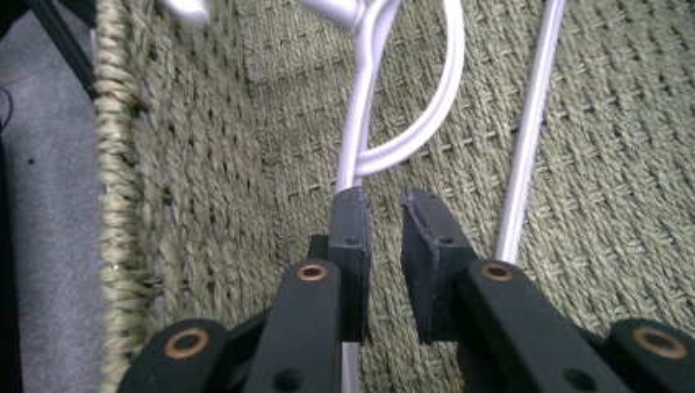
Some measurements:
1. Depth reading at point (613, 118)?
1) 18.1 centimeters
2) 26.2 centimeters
1
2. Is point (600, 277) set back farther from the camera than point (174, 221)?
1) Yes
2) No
1
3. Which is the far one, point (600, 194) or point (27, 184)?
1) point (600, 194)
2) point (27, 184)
2
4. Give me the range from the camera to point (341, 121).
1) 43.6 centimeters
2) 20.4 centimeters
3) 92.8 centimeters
2
